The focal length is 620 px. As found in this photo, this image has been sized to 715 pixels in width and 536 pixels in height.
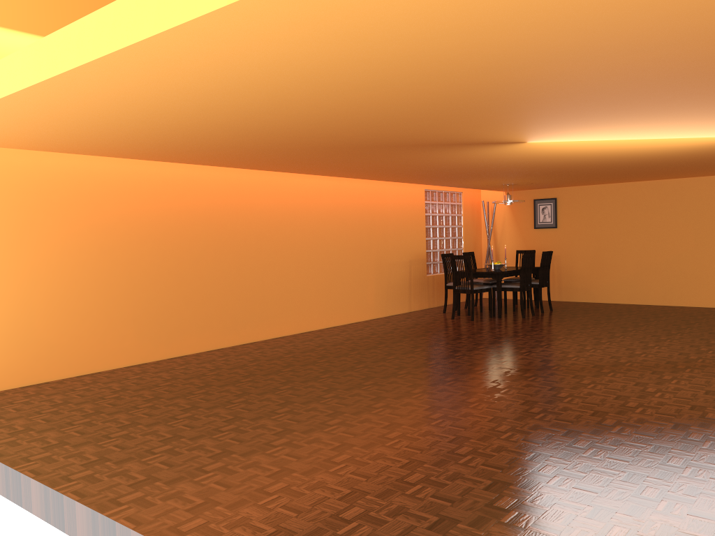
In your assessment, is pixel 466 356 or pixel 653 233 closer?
pixel 466 356

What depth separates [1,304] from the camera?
14.9 feet

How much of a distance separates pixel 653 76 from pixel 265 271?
4505 mm

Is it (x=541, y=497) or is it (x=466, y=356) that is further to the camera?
(x=466, y=356)

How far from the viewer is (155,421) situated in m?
3.64

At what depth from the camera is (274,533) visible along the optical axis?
2.20 metres

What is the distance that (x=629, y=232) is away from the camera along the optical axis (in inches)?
343

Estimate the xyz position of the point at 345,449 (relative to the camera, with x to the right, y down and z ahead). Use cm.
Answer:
(-6, 90, 305)

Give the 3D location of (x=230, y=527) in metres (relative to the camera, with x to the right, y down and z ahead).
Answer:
(-0.46, 0.95, 2.25)

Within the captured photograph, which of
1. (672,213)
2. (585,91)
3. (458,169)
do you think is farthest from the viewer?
(672,213)

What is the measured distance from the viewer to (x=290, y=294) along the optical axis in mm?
6798

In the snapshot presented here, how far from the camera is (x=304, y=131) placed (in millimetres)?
3858

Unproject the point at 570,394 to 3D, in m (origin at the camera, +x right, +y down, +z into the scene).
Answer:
(1.37, 0.81, 3.96)

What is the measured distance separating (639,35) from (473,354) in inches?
141

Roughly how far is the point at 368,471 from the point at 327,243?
467 centimetres

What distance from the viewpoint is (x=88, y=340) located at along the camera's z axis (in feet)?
16.5

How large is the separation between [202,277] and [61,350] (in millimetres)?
1453

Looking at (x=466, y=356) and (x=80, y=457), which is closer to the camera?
(x=80, y=457)

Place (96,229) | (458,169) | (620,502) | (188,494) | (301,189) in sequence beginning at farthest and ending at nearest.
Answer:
(301,189), (458,169), (96,229), (188,494), (620,502)

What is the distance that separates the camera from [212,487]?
8.63ft

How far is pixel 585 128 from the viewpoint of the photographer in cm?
406

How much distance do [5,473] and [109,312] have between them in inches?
91.1

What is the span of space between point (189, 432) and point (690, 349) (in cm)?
427
